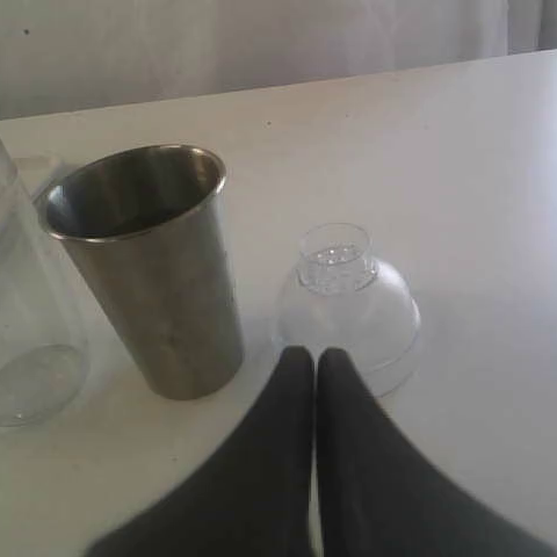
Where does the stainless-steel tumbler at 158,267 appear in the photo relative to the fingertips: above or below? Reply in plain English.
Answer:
The stainless-steel tumbler at 158,267 appears above the fingertips in the photo.
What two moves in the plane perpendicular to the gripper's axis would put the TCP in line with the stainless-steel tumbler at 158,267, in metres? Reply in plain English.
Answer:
Aligning the claw with the stainless-steel tumbler at 158,267 in gripper coordinates takes 0.068 metres left and 0.025 metres down.
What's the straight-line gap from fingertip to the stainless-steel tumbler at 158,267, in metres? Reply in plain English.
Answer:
The straight-line distance between the gripper tips and the stainless-steel tumbler at 158,267 is 0.161 metres.
